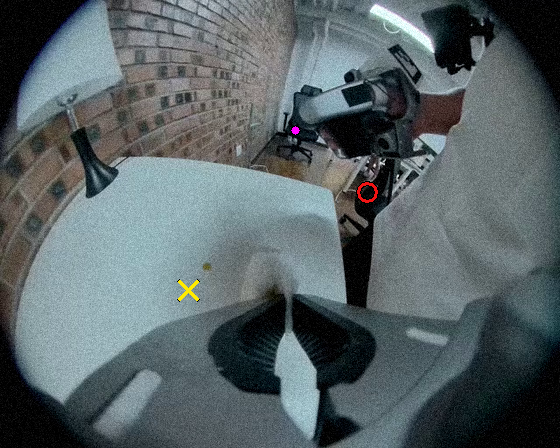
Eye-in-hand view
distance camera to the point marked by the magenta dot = 68.9 inches
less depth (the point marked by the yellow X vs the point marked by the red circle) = The point marked by the yellow X
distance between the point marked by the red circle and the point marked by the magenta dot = 62.7 inches
